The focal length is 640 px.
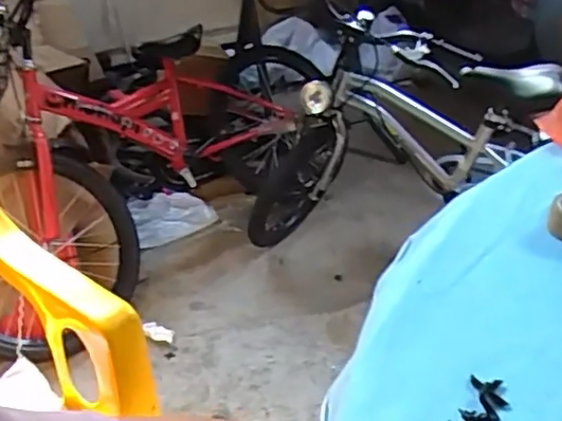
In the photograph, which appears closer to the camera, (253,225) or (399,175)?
(253,225)

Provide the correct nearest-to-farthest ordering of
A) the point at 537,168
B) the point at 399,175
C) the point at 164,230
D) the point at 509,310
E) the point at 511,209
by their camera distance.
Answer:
the point at 509,310
the point at 511,209
the point at 537,168
the point at 164,230
the point at 399,175

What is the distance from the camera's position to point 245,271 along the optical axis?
1.831 meters

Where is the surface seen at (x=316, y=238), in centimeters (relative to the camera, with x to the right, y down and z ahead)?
(10.8, 8.5, 191.7)

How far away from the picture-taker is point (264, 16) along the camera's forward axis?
2851mm

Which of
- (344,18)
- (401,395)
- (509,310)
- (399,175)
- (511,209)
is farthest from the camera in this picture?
(399,175)

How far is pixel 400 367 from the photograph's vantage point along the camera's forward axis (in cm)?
42.1

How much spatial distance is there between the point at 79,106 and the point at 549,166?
1.374 m

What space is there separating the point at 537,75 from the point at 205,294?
38.68 inches

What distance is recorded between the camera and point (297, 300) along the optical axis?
1.717 m

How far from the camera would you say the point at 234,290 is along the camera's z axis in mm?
1758

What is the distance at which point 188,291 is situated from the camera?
1.771 meters

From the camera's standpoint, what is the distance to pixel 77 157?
5.483 feet

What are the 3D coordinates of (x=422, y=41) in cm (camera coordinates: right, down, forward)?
(29.3, -34.8, 131.4)

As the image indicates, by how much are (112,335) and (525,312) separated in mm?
527

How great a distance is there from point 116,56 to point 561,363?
8.784 feet

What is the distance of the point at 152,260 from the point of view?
6.200ft

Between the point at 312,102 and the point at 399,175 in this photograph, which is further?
the point at 399,175

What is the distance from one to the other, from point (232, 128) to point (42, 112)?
0.515 meters

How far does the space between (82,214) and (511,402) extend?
4.780 feet

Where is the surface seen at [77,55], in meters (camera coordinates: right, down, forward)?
(-0.739, -0.564, 2.306)

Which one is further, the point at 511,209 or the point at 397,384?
the point at 511,209

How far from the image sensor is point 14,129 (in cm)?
165.4
